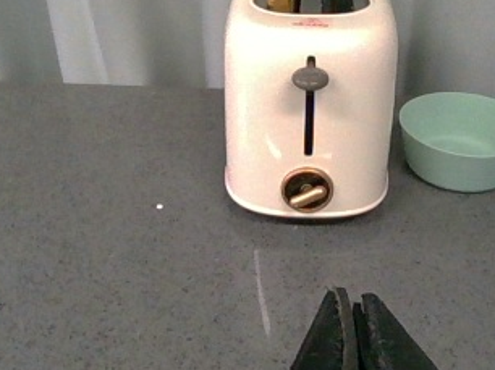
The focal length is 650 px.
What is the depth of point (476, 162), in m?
0.537
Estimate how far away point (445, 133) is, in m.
0.641
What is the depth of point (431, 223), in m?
0.528
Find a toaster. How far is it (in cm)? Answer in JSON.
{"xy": [309, 71], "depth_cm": 42.7}
